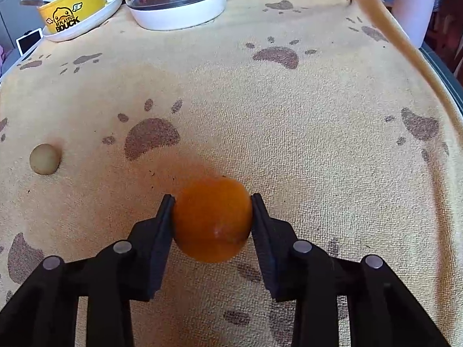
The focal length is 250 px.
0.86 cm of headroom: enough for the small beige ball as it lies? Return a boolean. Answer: false
